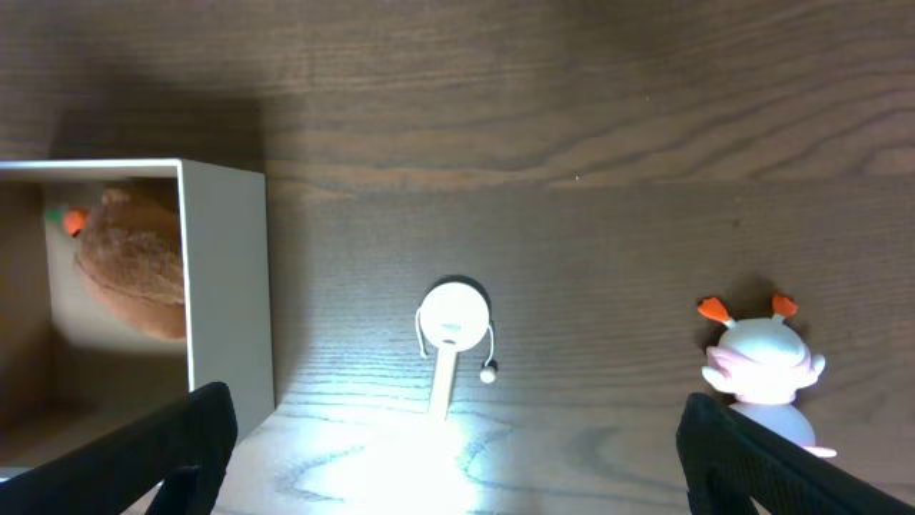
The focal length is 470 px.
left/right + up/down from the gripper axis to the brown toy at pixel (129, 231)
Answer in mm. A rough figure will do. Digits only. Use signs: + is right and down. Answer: (-200, 32)
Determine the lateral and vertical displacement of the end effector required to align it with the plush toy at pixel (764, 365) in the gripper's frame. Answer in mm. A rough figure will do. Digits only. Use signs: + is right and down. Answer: (198, 115)
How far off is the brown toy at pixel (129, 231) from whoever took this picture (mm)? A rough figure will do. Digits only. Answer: 281
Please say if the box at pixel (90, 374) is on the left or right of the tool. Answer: left
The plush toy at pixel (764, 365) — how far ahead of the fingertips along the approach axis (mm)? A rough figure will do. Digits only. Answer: 169
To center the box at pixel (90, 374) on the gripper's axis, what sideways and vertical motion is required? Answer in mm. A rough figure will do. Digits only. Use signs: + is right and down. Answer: (-292, 168)
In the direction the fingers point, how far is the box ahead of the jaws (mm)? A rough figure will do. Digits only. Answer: 222
